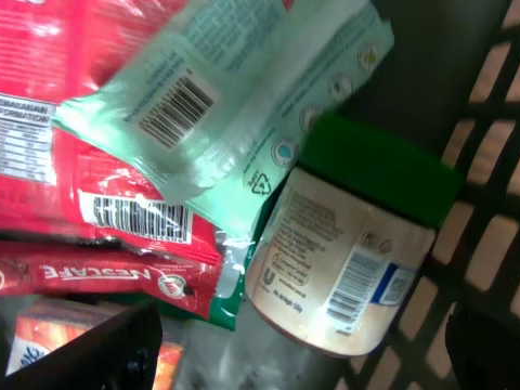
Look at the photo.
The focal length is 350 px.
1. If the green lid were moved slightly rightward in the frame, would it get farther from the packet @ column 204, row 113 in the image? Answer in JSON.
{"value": "yes"}
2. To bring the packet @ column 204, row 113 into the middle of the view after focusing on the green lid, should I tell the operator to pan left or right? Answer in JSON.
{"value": "left"}
